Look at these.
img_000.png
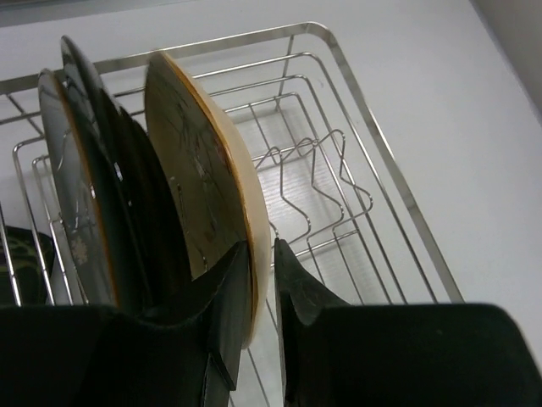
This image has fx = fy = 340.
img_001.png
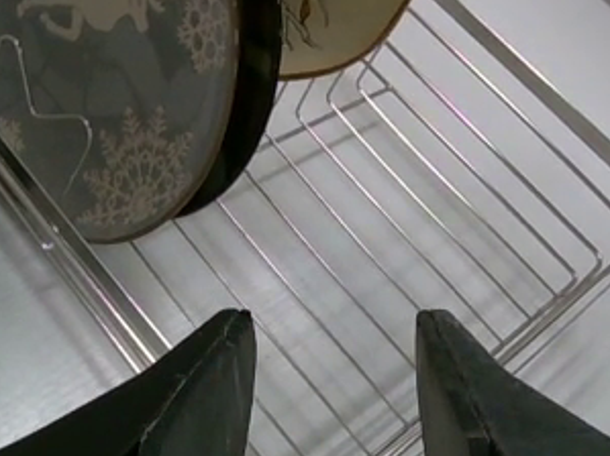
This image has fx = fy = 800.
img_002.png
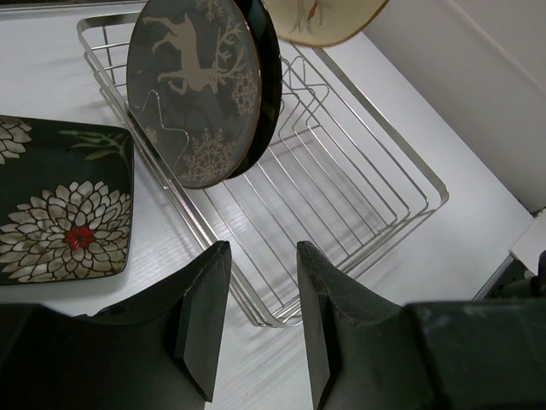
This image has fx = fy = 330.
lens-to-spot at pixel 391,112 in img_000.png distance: 43 cm
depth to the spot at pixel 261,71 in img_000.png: 41 cm
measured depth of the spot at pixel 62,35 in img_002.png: 48 cm
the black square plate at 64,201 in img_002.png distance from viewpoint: 37 cm
